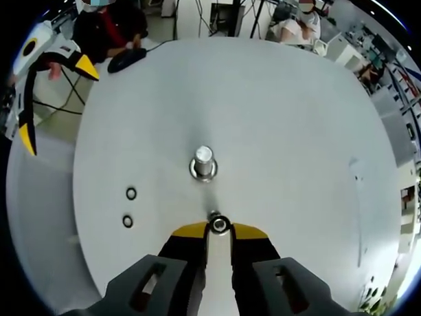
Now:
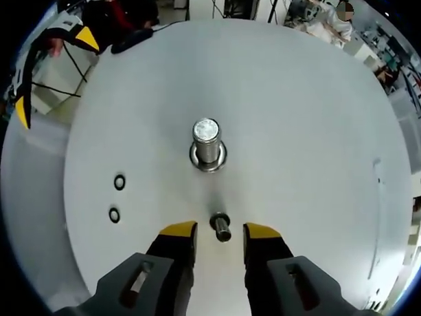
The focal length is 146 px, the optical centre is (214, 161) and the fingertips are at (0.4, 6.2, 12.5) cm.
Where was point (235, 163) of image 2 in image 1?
[224, 173]
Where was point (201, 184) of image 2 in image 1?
[199, 192]
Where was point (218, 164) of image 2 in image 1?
[212, 175]
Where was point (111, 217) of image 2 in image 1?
[125, 223]
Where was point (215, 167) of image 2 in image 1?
[210, 178]
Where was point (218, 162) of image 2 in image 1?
[211, 174]
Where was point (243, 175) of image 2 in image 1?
[232, 183]
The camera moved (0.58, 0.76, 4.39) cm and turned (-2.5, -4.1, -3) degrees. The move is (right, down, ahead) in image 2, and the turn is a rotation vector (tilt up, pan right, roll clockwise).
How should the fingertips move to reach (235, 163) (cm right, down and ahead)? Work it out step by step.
Same point in image 1: (224, 173)
Lens distortion: small
Corrected for the turn = (224, 173) rotated by (2.5, 4.1, 3) degrees = (234, 167)
Disparity in y = 167 - 163 = 4 px, too small to triangulate
Depth ~ 15.6 cm
Right of the camera = (x - centre x) * depth / focal length = (235 - 214) * 15.6 / 146 = 2.2 cm
Down from the camera = (y - centre y) * depth / focal length = (163 - 161) * 15.6 / 146 = 0.2 cm
Offset = (right, down, depth) - fingertips = (2.2, 0.2, 15.6) - (0.4, 6.2, 12.5) = (1.8, -6.0, 3.1) cm
Would the fingertips close on that exact spot? no
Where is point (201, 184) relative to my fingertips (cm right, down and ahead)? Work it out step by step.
Same point in image 1: (199, 192)
Lens distortion: small
Corrected for the turn = (199, 192) rotated by (2.5, 4.1, 3) degrees = (208, 185)
Disparity in x = 208 - 201 = 7 px, too small to triangulate
Depth ~ 15.0 cm
Right of the camera = (x - centre x) * depth / focal length = (201 - 214) * 15.0 / 146 = -1.3 cm
Down from the camera = (y - centre y) * depth / focal length = (184 - 161) * 15.0 / 146 = 2.4 cm
Offset = (right, down, depth) - fingertips = (-1.3, 2.4, 15.0) - (0.4, 6.2, 12.5) = (-1.7, -3.8, 2.5) cm
Would the fingertips close on that exact spot? no
